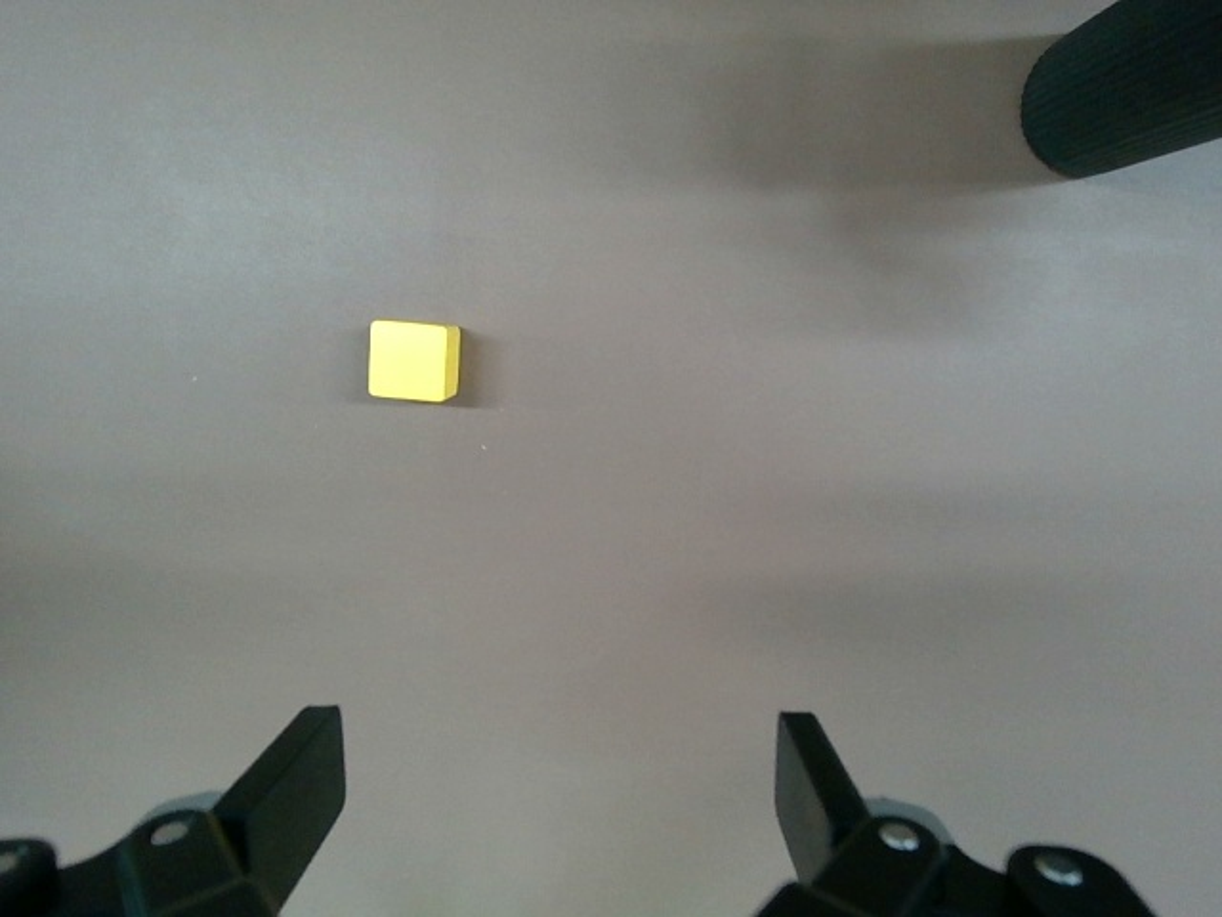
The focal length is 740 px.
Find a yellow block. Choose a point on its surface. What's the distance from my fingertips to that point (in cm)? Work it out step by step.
Where the fingertips would meet: at (567, 730), depth ≈ 16.4 cm
Yellow block: at (413, 354), depth ≈ 47.8 cm
Forward = object depth - fingertip depth = 47.8 - 16.4 = 31.4 cm
Right of the fingertips ≈ -12.0 cm
Down from the fingertips ≈ -12.9 cm
Distance = √(forward² + right² + down²) = √(31.4² + (-12.0)² + (-12.9)²) = 36.0 cm
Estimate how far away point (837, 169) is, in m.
0.510
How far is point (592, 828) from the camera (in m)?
0.598
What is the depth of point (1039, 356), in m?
0.537
